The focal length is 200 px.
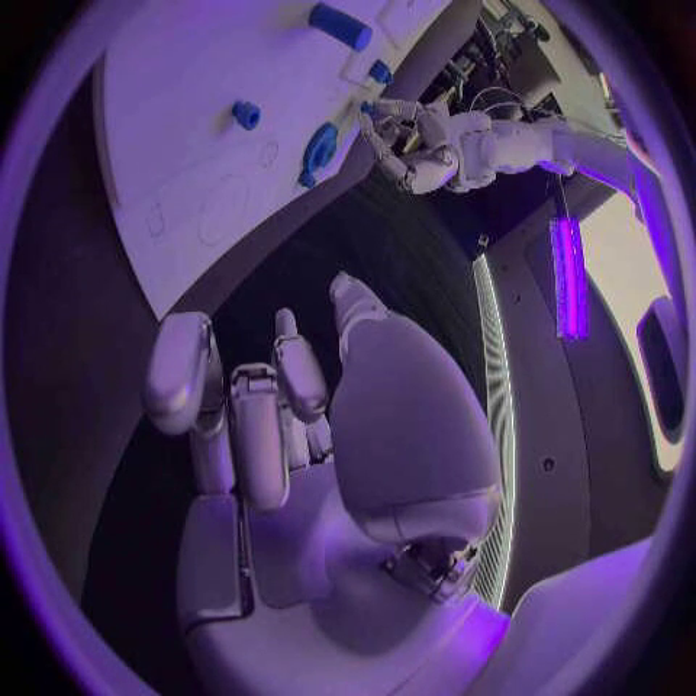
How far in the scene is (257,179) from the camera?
15.8cm

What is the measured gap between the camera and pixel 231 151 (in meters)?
0.105

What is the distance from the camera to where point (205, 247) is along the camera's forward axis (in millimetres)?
150

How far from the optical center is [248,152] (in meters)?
0.122

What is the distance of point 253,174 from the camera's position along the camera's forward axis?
14.7cm

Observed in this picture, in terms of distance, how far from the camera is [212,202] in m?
0.123

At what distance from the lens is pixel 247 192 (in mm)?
158

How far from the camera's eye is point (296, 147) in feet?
0.570

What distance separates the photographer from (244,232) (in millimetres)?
202
